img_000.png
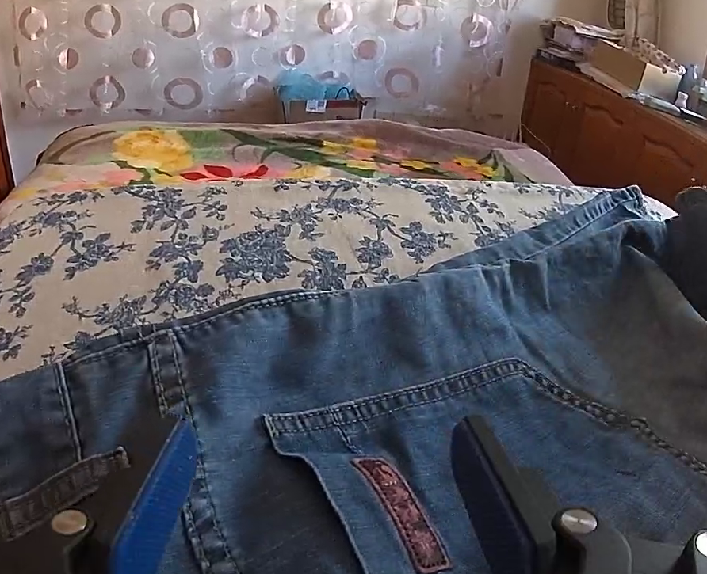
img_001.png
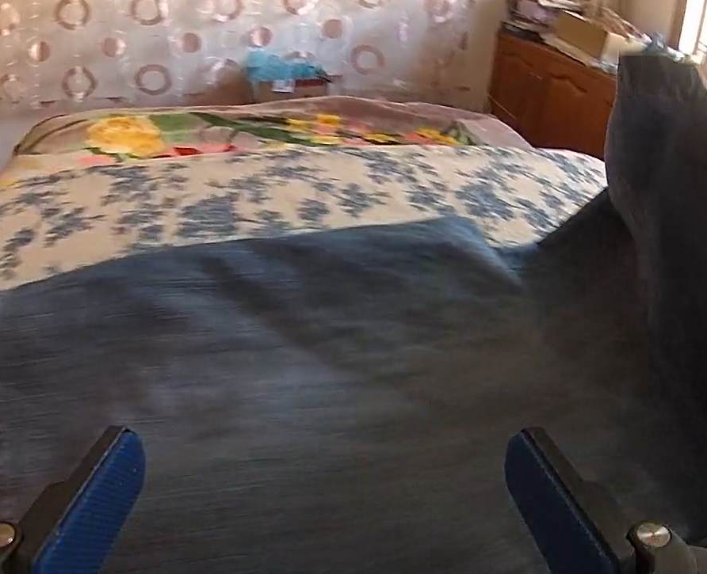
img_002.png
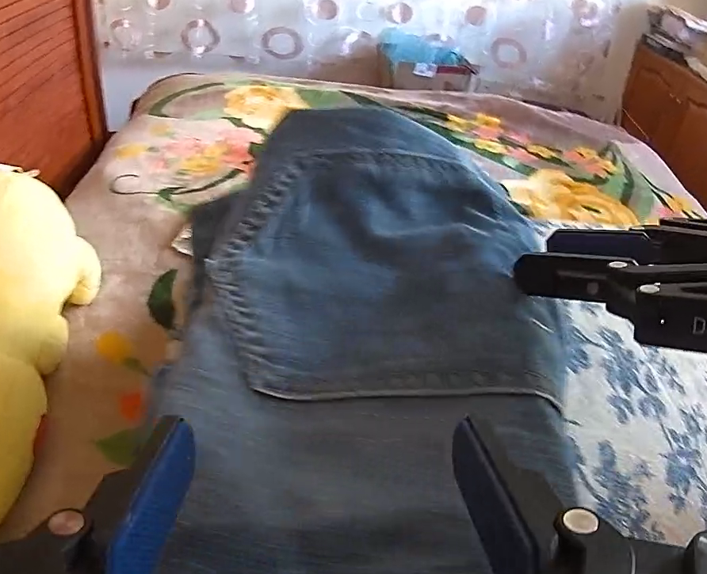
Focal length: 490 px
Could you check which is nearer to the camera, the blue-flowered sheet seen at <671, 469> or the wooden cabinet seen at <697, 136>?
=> blue-flowered sheet
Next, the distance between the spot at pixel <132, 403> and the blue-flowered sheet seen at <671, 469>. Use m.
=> 0.458
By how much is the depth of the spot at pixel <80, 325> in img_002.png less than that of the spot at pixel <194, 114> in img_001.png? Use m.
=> 0.765
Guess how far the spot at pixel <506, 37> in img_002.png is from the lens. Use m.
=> 1.763
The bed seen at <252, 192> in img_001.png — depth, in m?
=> 0.380
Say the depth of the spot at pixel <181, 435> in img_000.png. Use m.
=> 0.102
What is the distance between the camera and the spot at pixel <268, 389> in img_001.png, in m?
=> 0.185
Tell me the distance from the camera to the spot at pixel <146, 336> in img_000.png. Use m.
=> 0.176
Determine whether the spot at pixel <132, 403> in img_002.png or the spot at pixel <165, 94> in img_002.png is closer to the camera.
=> spot at pixel <132, 403> in img_002.png
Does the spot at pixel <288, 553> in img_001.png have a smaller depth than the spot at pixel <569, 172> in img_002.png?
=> Yes
